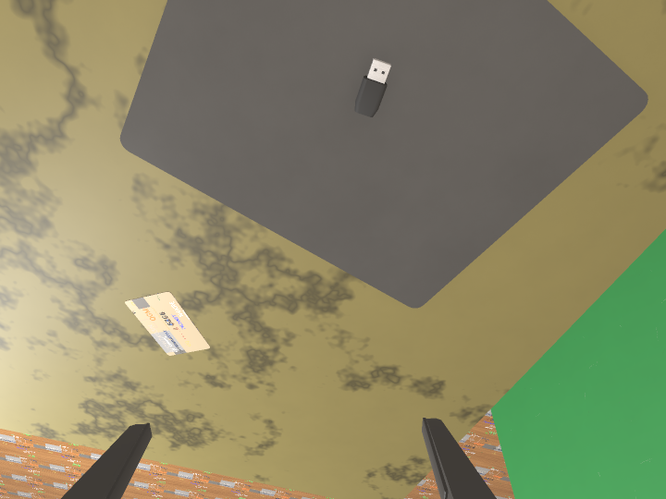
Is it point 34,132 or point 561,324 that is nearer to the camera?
point 34,132

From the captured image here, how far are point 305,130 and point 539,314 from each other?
279 millimetres

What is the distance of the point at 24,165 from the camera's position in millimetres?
333

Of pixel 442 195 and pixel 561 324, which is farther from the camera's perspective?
pixel 561 324

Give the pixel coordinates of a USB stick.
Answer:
(372, 89)

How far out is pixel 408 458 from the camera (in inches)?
22.21

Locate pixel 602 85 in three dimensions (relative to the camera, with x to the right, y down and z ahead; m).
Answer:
(0.176, -0.107, 0.270)

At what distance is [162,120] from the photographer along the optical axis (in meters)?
0.303

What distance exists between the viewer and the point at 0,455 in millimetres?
2025

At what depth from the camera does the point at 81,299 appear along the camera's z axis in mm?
420

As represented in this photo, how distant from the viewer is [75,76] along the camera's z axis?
0.948ft

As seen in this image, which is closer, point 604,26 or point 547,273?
point 604,26

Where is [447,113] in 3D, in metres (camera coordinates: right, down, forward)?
(0.079, -0.095, 0.287)

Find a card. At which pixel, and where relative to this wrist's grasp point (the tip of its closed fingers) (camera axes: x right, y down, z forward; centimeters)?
[167,323], offset (-16.2, 3.7, 33.7)

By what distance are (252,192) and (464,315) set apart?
9.11 inches

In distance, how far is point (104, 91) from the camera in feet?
0.965

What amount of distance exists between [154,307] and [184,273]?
0.200 ft

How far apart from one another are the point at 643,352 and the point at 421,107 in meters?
0.549

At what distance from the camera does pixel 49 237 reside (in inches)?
14.79
